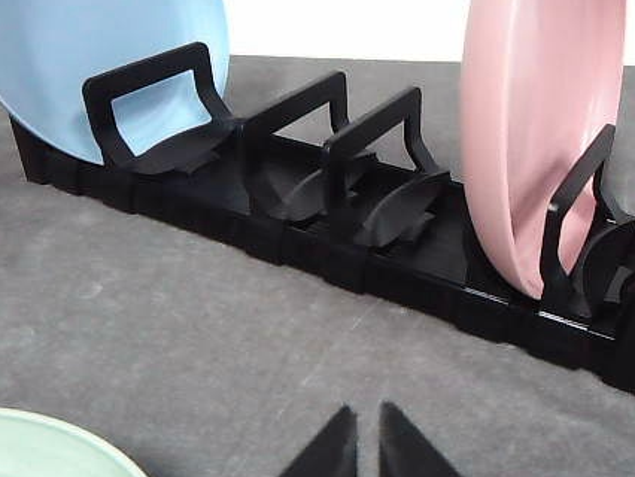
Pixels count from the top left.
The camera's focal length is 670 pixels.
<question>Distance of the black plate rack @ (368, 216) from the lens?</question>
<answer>About 366 millimetres.</answer>
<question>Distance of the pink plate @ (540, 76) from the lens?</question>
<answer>About 349 millimetres.</answer>
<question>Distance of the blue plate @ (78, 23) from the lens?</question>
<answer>About 450 millimetres.</answer>
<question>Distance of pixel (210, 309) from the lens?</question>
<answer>About 346 millimetres.</answer>
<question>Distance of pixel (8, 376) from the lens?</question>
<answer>About 307 millimetres.</answer>
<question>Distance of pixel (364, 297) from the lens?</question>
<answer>About 352 millimetres.</answer>
